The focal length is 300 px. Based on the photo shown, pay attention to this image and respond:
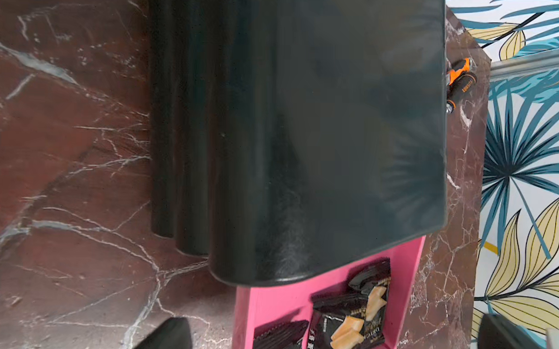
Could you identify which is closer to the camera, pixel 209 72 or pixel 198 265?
pixel 209 72

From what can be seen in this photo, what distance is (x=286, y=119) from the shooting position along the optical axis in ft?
0.474

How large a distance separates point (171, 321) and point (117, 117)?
0.718ft

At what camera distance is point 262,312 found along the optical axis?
0.723 ft

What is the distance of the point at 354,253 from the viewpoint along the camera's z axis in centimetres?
16.8

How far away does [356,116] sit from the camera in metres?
0.167

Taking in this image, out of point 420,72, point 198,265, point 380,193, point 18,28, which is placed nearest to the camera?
point 380,193

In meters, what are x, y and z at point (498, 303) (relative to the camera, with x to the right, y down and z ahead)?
(0.536, 0.298, 0.679)

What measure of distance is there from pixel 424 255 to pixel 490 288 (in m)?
0.318

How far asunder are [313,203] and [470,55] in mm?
720

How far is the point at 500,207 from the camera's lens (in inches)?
27.54

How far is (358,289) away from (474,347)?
682 mm

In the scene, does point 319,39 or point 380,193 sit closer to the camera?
point 319,39

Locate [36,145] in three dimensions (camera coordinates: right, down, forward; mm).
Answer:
(-168, -21, 249)

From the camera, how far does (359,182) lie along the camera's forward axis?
0.555 feet

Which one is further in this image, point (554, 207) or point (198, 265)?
point (554, 207)

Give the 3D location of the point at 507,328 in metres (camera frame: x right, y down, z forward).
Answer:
(0.063, 0.040, 0.076)

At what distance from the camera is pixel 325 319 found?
0.780 feet

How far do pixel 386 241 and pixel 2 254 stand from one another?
256 mm

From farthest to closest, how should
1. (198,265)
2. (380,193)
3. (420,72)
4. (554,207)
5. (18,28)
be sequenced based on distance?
(554,207), (198,265), (18,28), (420,72), (380,193)

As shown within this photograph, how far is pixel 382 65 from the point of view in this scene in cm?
17.8

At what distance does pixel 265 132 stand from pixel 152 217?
0.570 feet

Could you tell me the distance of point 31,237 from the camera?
0.821 ft
